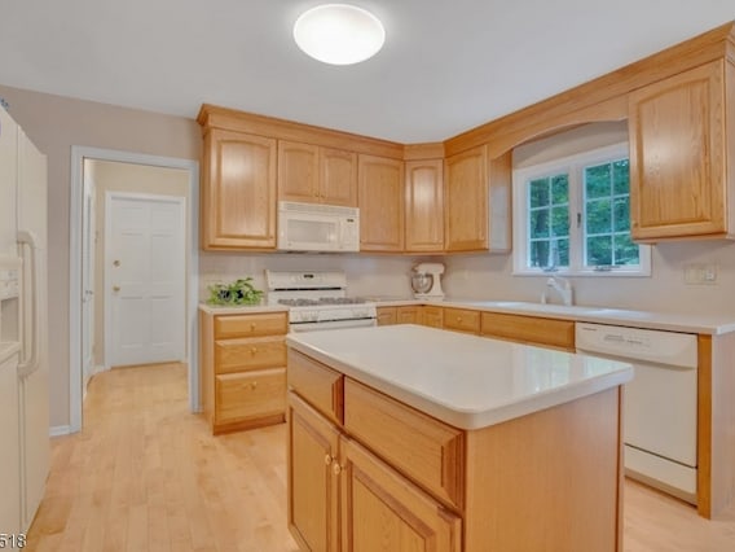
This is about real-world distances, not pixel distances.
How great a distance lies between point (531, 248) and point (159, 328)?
4.42 meters

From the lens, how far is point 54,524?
73.3 inches

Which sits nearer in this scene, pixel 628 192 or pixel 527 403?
pixel 527 403

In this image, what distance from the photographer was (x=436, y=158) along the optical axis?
3966 mm

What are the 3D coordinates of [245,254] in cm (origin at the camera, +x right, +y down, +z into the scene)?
(-108, -19, 357)

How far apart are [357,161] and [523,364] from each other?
296 cm

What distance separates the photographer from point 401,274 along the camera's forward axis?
14.2ft

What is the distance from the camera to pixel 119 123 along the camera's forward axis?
10.1 feet

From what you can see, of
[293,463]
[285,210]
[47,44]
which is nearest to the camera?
[293,463]

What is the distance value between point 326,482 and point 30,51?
284 cm

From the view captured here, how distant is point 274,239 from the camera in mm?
3357

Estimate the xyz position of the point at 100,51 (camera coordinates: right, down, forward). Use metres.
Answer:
(-1.51, -1.27, 2.29)

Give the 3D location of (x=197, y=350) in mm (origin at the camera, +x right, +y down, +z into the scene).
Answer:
(-1419, 621, 3381)

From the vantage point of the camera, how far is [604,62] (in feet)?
7.84

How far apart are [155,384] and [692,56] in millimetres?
4971

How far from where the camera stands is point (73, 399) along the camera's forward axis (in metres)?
2.92

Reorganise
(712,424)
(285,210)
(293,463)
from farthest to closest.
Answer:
(285,210) → (712,424) → (293,463)

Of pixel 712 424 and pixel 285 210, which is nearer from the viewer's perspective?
pixel 712 424

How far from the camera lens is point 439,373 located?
1067 millimetres

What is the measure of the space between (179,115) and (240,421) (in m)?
2.43

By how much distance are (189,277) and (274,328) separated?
91 centimetres

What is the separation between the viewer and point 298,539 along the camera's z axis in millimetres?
1529

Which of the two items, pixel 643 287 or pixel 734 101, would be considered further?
pixel 643 287
